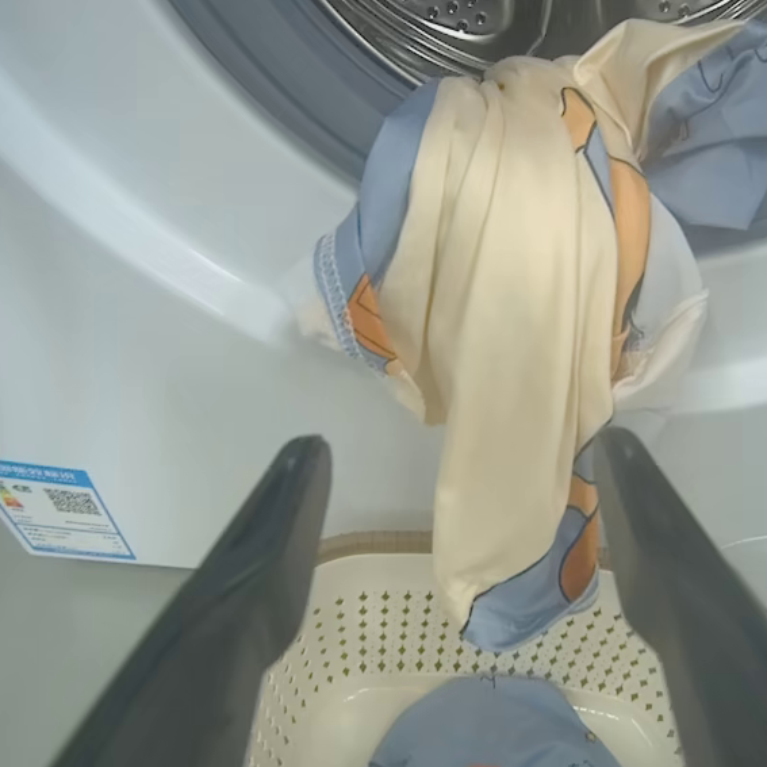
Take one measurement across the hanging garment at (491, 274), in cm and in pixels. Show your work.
Physical span: about 12.0 cm
Edge pixels: (353, 209), (676, 362)
Span in the image = sqrt((676 - 353)^2 + (362 - 209)^2) = 357 px
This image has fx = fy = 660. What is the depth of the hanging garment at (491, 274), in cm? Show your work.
Distance = focal length * physical span / span in the image = 660 * 12.0 / 357 = 22.2 cm
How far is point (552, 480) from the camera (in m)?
0.23
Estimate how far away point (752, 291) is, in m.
0.27
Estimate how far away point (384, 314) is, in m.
0.22
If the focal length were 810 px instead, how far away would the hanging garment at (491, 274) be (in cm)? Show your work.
Distance = focal length * physical span / span in the image = 810 * 12.0 / 357 = 27.2 cm
